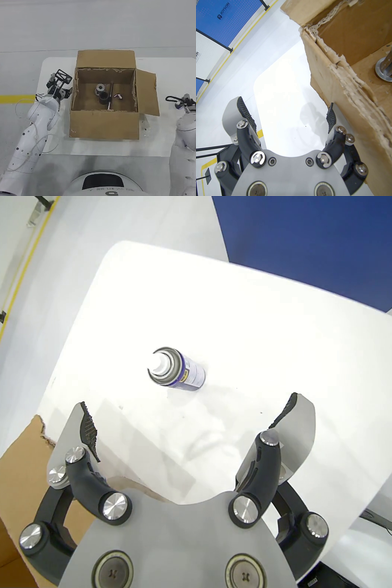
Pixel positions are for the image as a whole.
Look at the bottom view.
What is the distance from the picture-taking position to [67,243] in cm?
156.5

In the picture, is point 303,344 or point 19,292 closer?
point 303,344

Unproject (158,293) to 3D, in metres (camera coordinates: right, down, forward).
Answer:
(-0.074, -0.181, 0.322)

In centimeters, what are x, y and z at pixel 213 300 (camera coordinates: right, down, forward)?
(2.5, -14.5, 28.5)

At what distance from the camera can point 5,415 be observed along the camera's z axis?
1.654 metres

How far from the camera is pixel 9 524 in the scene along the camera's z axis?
191 mm

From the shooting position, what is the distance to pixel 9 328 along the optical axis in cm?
179.5

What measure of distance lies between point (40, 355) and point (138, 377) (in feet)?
5.969

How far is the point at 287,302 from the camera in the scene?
0.812ft

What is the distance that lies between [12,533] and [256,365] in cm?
37.6

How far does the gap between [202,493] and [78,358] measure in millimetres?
366

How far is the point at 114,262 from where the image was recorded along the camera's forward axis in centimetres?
36.7

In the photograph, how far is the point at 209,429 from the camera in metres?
0.271

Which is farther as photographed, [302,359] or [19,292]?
[19,292]

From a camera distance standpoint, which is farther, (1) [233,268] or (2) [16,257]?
(2) [16,257]

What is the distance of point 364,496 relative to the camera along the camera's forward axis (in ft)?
0.661

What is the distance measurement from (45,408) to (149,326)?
32.3 cm
